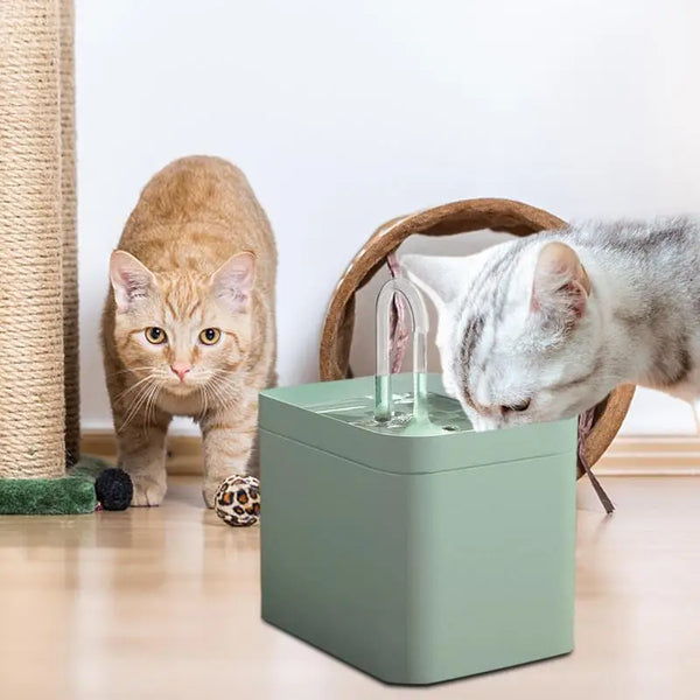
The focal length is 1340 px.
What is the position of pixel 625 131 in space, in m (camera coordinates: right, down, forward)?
(0.56, -0.44, 2.72)

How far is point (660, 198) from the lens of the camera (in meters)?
2.72

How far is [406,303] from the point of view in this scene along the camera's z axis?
187cm

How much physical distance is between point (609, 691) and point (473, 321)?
18.4 inches

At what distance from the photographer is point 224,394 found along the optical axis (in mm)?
2318

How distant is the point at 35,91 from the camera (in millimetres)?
2293

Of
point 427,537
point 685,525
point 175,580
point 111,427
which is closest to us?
point 427,537

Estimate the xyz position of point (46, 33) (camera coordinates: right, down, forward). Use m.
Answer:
(-0.52, -0.55, 2.30)

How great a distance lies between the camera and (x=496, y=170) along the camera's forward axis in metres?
2.72

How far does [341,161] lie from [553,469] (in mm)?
1294

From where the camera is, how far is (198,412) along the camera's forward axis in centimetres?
236

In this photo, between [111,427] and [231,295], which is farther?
[111,427]

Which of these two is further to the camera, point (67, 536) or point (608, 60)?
point (608, 60)

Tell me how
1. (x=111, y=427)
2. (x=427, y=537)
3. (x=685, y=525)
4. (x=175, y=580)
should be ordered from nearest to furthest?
(x=427, y=537)
(x=175, y=580)
(x=685, y=525)
(x=111, y=427)

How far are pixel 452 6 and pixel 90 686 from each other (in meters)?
1.63

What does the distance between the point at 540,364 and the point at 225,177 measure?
3.51 ft

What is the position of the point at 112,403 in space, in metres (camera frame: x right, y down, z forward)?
(-0.43, 0.10, 2.42)

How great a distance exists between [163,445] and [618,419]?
0.83 m

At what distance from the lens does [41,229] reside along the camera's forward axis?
7.61 ft

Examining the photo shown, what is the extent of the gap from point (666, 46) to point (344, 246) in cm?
76

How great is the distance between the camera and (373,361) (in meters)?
2.76

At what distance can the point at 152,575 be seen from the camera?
6.57 ft

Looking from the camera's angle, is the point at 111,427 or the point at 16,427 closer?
the point at 16,427
